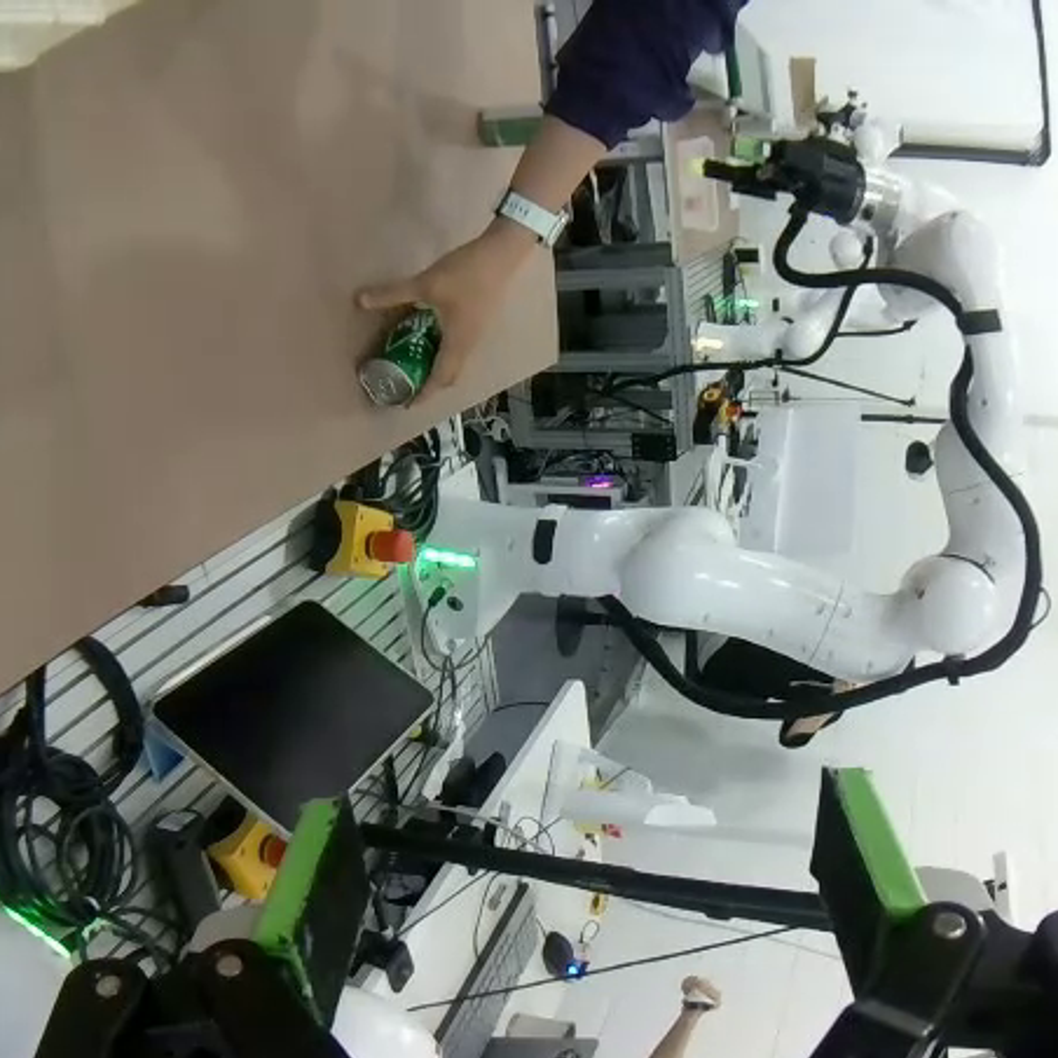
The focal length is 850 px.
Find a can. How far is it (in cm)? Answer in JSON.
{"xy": [394, 373], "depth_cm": 72.0}
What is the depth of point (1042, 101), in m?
3.28
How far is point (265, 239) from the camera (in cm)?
59.0
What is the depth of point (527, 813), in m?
1.27
